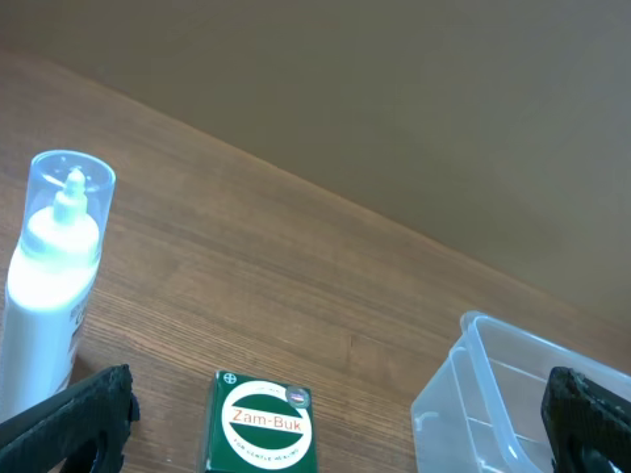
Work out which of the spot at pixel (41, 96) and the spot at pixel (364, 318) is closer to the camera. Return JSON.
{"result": "spot at pixel (364, 318)"}

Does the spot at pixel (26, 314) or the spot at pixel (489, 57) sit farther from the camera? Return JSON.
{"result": "spot at pixel (489, 57)"}

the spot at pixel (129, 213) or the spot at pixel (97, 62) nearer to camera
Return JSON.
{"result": "spot at pixel (129, 213)"}

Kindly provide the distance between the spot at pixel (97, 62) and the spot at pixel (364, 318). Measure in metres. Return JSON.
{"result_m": 0.471}

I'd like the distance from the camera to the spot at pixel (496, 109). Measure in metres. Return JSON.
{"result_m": 0.534}

